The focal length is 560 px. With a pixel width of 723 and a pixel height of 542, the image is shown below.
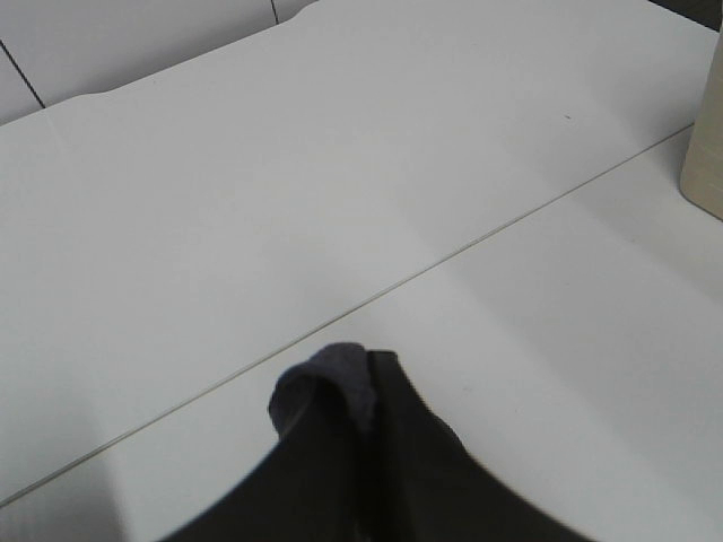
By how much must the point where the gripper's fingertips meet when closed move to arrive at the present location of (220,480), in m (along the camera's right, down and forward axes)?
(-0.112, 0.158, 0.334)

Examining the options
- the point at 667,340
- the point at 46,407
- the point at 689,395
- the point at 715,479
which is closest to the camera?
the point at 715,479

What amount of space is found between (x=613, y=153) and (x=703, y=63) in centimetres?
21.0

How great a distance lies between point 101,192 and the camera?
2.340 ft

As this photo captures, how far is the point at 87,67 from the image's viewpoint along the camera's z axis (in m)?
0.879

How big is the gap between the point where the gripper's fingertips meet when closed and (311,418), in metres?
0.033

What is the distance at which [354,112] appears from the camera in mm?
749

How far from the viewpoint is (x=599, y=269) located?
534 mm

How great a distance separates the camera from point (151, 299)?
58.7 cm

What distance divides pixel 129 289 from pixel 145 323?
54 millimetres

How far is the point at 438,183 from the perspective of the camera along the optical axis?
2.097 ft

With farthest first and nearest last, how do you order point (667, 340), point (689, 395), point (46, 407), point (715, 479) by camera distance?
point (46, 407) → point (667, 340) → point (689, 395) → point (715, 479)

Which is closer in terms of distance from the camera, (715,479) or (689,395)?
(715,479)

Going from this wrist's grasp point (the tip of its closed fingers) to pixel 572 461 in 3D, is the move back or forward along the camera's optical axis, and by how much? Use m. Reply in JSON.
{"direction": "forward", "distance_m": 0.305}

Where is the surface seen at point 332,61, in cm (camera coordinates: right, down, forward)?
(-4.0, -27.6, 83.6)

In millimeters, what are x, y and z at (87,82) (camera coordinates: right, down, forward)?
(-432, -260, 894)

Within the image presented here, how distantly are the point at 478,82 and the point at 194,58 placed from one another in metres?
0.457

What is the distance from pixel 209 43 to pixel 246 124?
0.282 meters

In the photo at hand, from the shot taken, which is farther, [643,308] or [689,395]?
[643,308]

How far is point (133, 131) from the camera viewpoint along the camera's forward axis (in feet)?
2.592

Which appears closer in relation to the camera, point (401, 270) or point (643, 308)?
point (643, 308)

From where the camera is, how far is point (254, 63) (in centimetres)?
86.3

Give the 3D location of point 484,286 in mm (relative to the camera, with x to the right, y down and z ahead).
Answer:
(121, 39, 539)

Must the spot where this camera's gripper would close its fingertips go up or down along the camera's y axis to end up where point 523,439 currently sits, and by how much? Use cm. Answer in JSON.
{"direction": "down", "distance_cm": 12.0}

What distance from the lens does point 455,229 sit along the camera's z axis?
1.935 feet

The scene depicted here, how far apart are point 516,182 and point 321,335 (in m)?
0.279

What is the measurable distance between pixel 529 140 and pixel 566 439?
0.360 m
